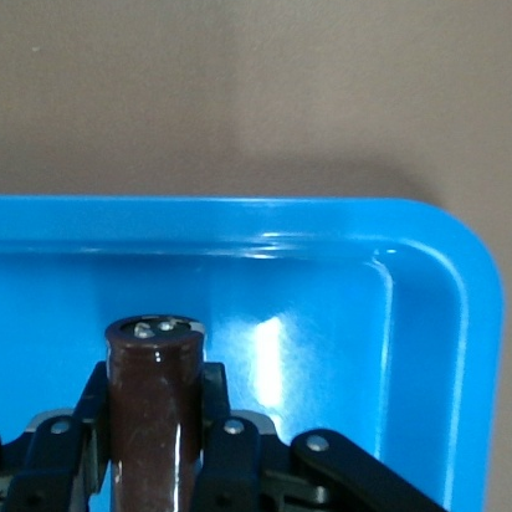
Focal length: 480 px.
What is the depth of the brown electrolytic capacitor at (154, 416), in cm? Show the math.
Real size ~ 2.5 cm
Opposite edges: (109, 416), (200, 416)
Size in the image = 200 - 109 = 91 px
Distance = focal length * real size / size in the image = 480 * 2.5 / 91 = 13.2 cm
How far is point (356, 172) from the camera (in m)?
0.175
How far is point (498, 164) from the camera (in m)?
0.173
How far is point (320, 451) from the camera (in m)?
0.106
